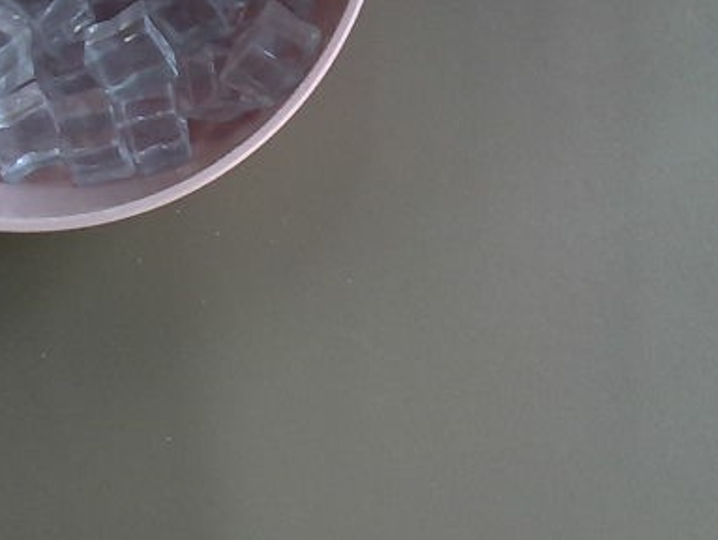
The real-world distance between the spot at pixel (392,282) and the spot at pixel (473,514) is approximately 97 millimetres.
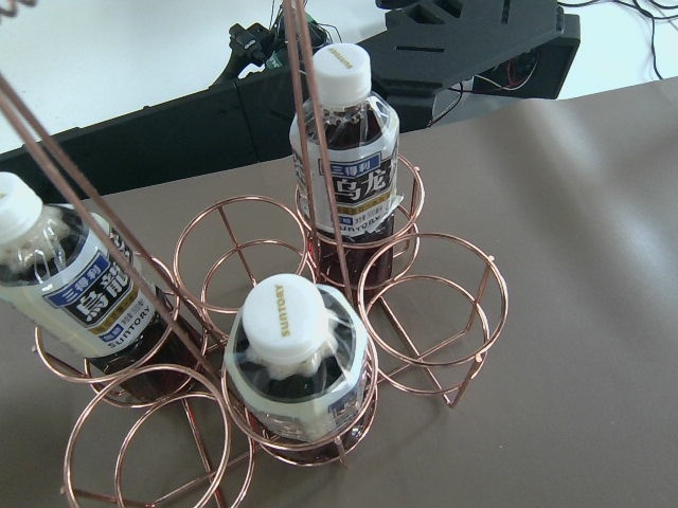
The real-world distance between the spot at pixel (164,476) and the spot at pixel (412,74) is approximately 436 millimetres.
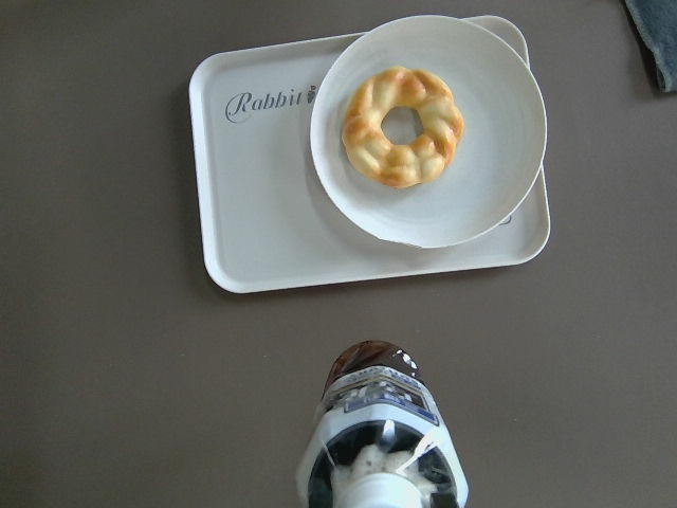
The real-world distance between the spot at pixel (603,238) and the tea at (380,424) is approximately 339 millimetres.
